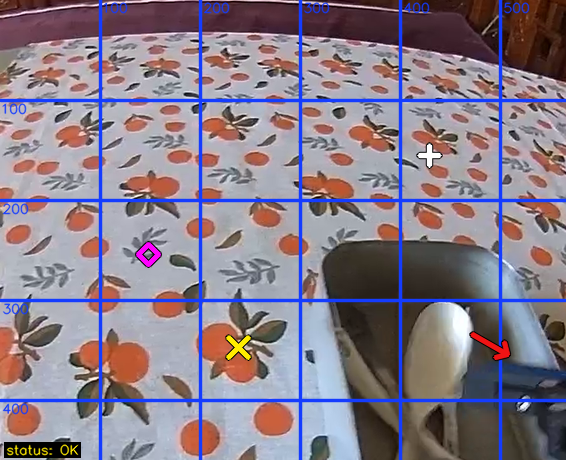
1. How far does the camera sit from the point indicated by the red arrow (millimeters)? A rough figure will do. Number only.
284
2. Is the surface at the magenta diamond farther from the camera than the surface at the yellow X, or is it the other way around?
surface at the magenta diamond
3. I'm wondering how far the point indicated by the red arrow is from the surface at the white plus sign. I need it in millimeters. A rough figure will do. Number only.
238
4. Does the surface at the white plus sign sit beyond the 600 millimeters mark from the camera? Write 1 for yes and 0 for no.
0
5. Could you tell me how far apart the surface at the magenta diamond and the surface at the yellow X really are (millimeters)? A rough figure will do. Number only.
99
